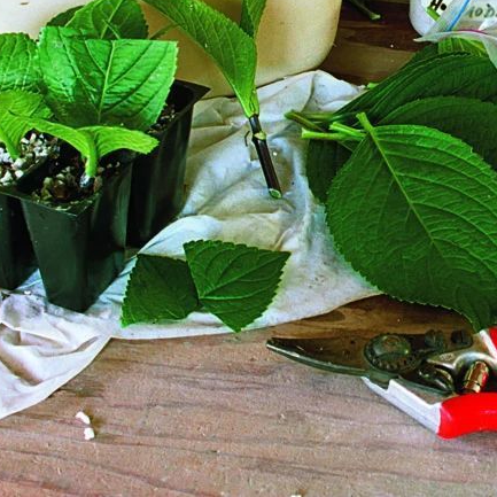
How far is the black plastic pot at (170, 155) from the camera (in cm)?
54.1
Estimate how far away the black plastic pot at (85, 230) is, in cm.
48.0
